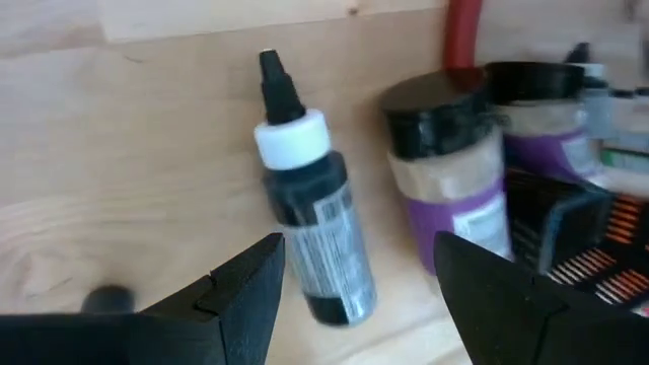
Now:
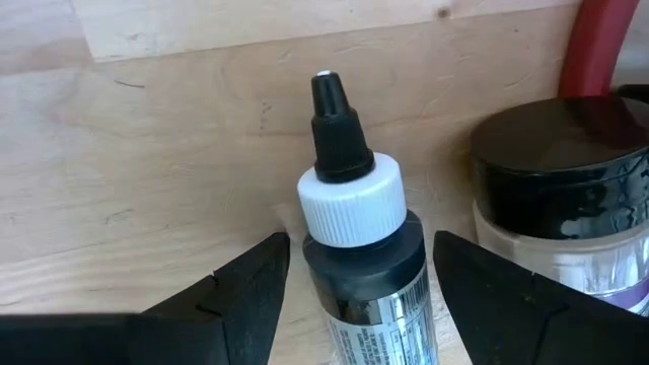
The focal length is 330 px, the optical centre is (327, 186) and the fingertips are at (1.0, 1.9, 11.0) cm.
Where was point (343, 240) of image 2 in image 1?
[287, 164]
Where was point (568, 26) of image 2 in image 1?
[442, 22]
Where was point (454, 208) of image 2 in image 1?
[373, 156]
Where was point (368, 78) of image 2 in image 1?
[302, 57]
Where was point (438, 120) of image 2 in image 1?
[355, 89]
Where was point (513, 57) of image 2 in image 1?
[406, 43]
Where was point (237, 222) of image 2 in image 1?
[210, 166]
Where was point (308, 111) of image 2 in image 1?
[257, 77]
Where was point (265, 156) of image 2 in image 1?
[228, 114]
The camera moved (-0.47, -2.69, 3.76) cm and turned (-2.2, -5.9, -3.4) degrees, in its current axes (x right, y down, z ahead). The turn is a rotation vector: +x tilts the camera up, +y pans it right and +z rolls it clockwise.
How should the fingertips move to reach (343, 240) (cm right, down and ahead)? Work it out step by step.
In image 1: (287, 164)
Lens distortion: small
With the camera's turn undone = (287, 164) rotated by (2.2, 5.9, 3.4) degrees = (323, 150)
Disparity in y = 150 − 240 = -90 px
Pixels from centre = 150 − 186 = -36 px
Depth = (focal length × move down − pixels from centre × move ahead) ÷ disparity = (330 × (-2.69) − (-36) × 3.76) ÷ (-90) = (-887.7 − (-135.36)) ÷ (-90) = -752.34 ÷ (-90) = 8.4 cm
Right of the camera = (x − centre x) × depth ÷ focal length = (343 − 327) × 8.4 ÷ 330 = 0.4 cm
Down from the camera = (y − centre y) × depth ÷ focal length = (240 − 186) × 8.4 ÷ 330 = 1.4 cm
Offset = (right, down, depth) − fingertips = (0.4, 1.4, 8.4) − (1.0, 1.9, 11.0) = (-0.6, -0.5, -2.6) cm
Is that point where the fingertips would close? maybe
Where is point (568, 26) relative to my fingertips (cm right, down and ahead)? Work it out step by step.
In image 1: (442, 22)
Lens distortion: small
With the camera's turn undone = (442, 22) rotated by (2.2, 5.9, 3.4) degrees = (495, 7)
Disparity in x = 495 − 568 = -73 px
Pixels from centre = 495 − 327 = 168 px
Depth = (focal length × move right − pixels from centre × move ahead) ÷ disparity = (330 × (-0.47) − 168 × 3.76) ÷ (-73) = (-155.1 − 631.68) ÷ (-73) = -786.78 ÷ (-73) = 10.8 cm
Right of the camera = (x − centre x) × depth ÷ focal length = (568 − 327) × 10.8 ÷ 330 = 7.9 cm
Down from the camera = (y − centre y) × depth ÷ focal length = (26 − 186) × 10.8 ÷ 330 = -5.2 cm
Offset = (right, down, depth) − fingertips = (7.9, -5.2, 10.8) − (1.0, 1.9, 11.0) = (6.9, -7.1, -0.2) cm
Is that point where the fingertips would close? no
